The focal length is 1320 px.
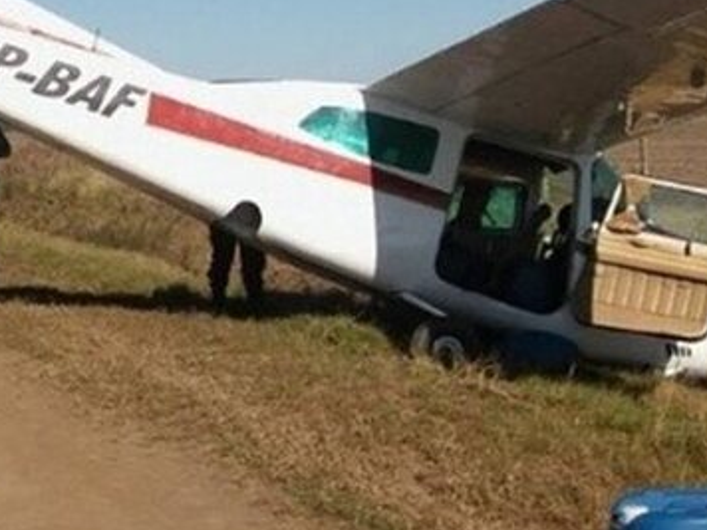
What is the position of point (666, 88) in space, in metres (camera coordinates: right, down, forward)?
(2.50, -1.41, 10.54)

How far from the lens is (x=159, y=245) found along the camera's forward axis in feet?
61.1

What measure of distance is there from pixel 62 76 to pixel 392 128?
278cm

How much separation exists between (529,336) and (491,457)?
4186mm

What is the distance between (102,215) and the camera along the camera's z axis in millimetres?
22497

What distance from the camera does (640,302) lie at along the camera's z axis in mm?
10141

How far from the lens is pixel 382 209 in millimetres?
11076

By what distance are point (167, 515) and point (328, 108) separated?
5850 mm

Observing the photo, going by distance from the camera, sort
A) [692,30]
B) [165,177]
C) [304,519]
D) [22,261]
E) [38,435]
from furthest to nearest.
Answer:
[22,261] → [165,177] → [692,30] → [38,435] → [304,519]

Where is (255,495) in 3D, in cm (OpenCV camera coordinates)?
(-45, 107, 616)

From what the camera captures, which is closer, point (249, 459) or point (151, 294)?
point (249, 459)

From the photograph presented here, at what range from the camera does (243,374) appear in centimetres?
880

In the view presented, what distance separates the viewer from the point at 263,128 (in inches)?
433

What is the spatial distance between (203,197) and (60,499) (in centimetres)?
522

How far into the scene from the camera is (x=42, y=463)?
6.66 m

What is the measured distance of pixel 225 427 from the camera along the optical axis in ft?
23.9

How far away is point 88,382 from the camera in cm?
843

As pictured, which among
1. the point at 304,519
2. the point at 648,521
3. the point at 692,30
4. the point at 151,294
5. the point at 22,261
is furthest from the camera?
the point at 22,261

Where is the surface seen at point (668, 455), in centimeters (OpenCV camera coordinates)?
(169, 102, 713)

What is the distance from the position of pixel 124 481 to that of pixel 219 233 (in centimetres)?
595

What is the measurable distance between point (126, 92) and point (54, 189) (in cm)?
1601

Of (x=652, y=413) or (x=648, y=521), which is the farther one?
(x=652, y=413)

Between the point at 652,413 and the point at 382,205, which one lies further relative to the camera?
the point at 382,205
